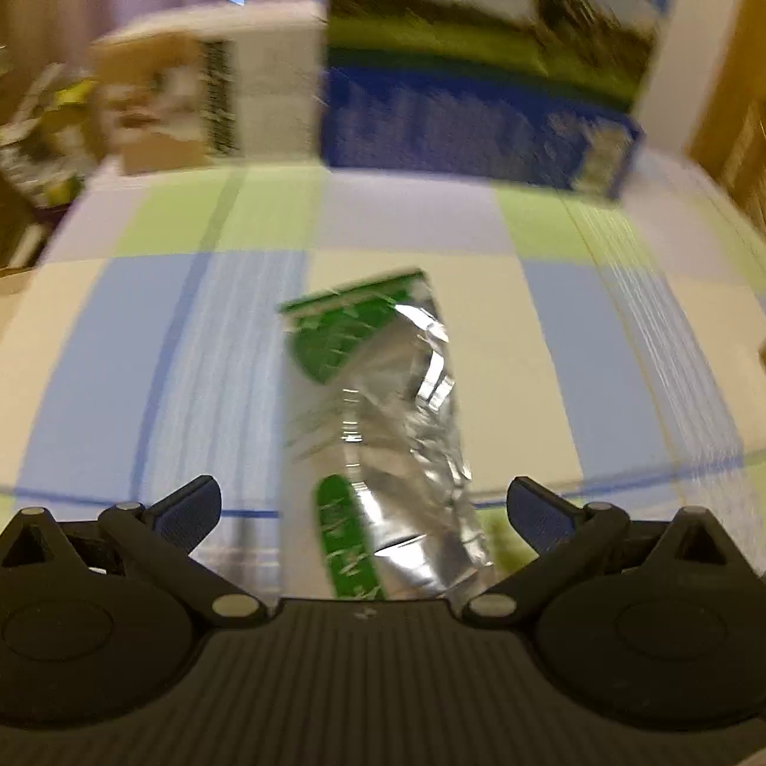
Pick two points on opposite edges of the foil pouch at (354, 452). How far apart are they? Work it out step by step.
Actual span ~ 6.0 cm
Edge pixels: (288, 466), (458, 433)
Span in pixels = sqrt((458 - 288)**2 + (466 - 433)**2) = 173 px
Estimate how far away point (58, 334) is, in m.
0.223
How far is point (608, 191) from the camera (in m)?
0.343
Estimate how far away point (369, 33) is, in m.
0.243
